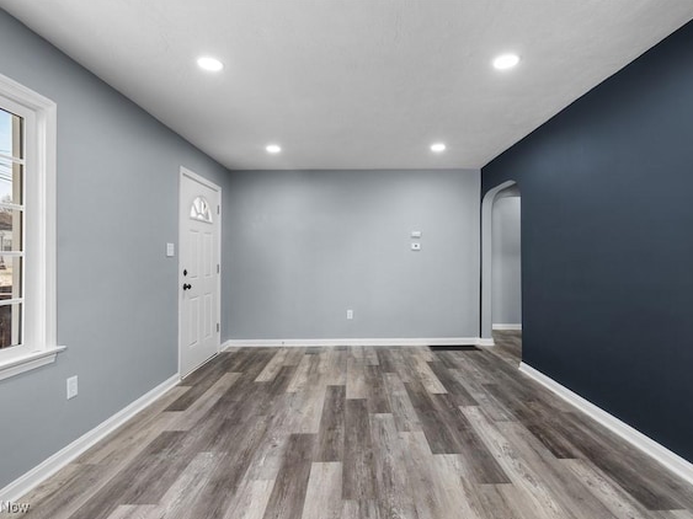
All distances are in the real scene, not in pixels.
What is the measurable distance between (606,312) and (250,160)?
12.5ft

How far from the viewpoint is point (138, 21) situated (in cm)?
166

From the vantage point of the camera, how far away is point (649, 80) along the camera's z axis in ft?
6.20

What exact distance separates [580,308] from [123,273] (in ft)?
11.4

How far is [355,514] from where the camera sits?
1481mm

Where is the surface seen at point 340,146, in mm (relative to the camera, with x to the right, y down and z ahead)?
(-61, -1220, 3496)

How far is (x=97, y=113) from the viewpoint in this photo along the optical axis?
2171 mm

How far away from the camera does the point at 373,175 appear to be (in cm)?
438

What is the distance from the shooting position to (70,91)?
1.97 meters

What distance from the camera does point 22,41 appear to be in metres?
1.69

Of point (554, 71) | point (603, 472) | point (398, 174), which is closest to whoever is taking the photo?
point (603, 472)

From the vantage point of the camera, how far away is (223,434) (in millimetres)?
2187

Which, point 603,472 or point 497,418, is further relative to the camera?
point 497,418

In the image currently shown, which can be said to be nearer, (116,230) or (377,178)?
(116,230)

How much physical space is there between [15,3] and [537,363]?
4337 mm

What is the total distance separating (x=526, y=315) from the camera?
3262 mm

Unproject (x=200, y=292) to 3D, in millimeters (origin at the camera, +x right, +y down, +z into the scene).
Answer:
(-1628, 363, 3653)

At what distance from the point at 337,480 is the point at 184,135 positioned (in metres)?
3.21

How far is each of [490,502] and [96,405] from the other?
242 centimetres

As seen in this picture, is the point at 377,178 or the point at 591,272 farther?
the point at 377,178

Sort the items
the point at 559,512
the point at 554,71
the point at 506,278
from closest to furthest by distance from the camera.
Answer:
the point at 559,512, the point at 554,71, the point at 506,278

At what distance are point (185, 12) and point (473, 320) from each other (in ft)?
14.0

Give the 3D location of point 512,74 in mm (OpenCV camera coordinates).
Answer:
(1093, -1215, 2088)
